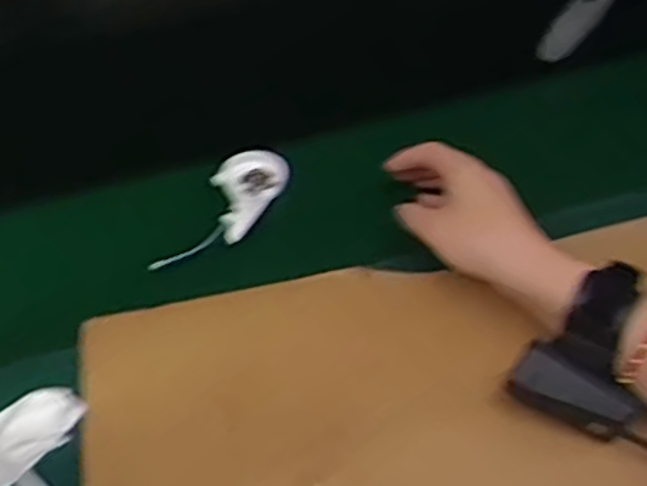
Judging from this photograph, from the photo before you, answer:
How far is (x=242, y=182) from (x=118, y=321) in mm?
148

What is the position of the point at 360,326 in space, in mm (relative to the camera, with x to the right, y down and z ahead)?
(24, 55, 547)

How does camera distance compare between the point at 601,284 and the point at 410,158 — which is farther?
the point at 410,158

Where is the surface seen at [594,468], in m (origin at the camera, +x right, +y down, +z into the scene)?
(0.161, 0.133, 0.478)

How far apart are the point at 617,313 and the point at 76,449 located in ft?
1.100

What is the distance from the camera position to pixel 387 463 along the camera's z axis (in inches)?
19.37

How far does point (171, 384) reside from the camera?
514 millimetres

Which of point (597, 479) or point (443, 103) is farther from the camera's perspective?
point (443, 103)

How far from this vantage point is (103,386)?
518 mm

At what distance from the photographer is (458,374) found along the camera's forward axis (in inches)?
20.63

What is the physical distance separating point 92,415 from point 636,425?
32.3cm

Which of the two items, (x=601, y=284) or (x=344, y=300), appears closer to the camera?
(x=601, y=284)

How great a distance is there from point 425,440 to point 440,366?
52 mm

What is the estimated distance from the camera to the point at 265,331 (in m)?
0.542

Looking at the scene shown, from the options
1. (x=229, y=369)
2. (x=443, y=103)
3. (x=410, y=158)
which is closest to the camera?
(x=229, y=369)

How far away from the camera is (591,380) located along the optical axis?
47.0cm

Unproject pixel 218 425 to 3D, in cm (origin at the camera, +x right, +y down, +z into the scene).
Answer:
(-6.3, 10.9, 50.1)

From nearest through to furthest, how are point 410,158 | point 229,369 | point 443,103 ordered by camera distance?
point 229,369
point 410,158
point 443,103

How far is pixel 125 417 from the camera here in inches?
19.71

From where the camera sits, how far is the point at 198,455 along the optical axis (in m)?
0.490

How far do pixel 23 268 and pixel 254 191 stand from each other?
0.177 metres

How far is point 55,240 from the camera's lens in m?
0.628

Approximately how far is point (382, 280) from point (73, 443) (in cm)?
22.2
